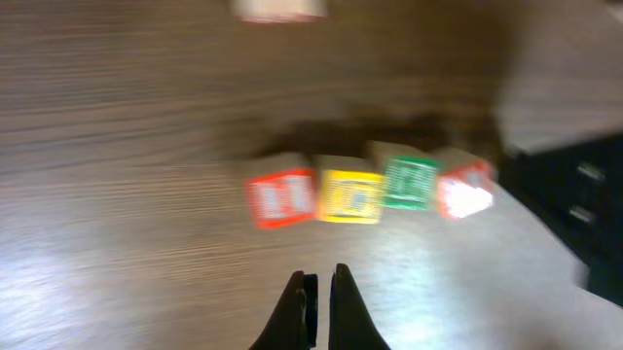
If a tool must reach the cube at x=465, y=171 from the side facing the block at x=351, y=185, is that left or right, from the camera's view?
Left.
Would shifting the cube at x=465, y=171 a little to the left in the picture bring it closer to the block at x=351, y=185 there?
Yes.
